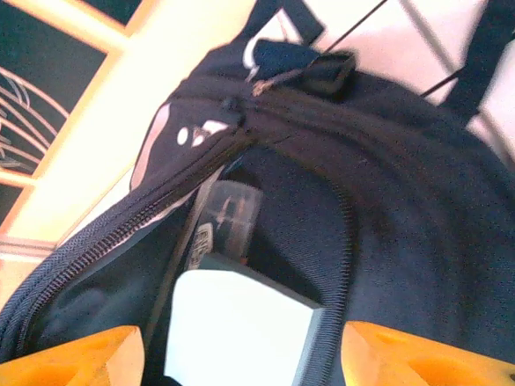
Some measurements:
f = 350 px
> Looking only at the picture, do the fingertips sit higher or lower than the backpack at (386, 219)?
lower
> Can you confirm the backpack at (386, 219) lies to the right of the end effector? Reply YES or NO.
YES
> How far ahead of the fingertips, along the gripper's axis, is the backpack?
7.4 centimeters
